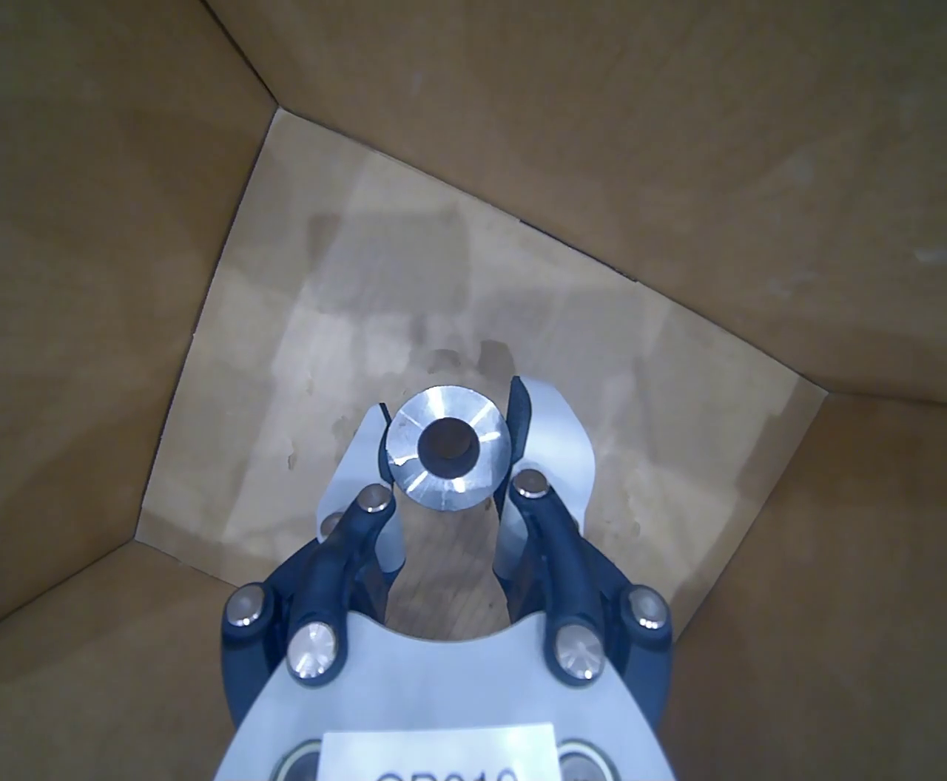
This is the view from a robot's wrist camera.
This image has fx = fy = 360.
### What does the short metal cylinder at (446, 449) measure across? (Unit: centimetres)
About 3.6 cm.

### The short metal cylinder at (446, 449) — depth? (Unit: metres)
About 0.102 m.

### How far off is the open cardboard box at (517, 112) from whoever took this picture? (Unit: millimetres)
About 93 mm.

